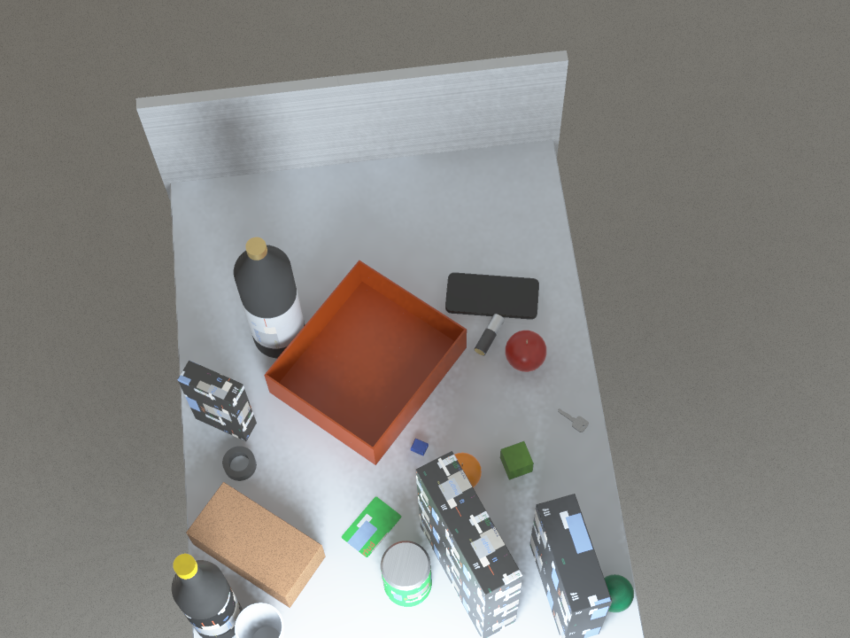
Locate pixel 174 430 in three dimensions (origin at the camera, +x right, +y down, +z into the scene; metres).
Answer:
(-0.539, 0.239, 3.110)

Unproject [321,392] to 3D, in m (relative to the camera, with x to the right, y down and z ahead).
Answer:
(-0.167, 0.120, 2.340)

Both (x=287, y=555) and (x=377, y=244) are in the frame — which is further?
(x=377, y=244)

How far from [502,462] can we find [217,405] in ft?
1.49

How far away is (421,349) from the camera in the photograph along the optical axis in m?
2.37

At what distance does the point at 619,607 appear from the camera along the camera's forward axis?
7.028ft

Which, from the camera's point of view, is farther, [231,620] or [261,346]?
[261,346]

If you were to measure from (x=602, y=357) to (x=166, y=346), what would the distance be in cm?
96.2

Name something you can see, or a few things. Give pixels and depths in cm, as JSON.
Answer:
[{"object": "card", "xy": [371, 526], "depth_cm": 224.6}, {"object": "battery", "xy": [489, 334], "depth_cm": 235.8}]

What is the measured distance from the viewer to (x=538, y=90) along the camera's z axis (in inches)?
94.14

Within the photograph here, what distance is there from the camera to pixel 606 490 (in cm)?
226.3

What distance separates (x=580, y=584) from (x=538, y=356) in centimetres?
43.8

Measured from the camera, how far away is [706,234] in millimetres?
3283

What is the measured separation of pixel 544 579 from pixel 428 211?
67.7 cm

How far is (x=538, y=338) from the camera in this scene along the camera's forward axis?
7.598 ft

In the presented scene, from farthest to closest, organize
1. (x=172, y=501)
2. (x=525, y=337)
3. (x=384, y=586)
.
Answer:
(x=172, y=501), (x=525, y=337), (x=384, y=586)

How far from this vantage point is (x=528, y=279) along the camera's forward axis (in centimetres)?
241.2

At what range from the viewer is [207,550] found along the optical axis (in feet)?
7.23
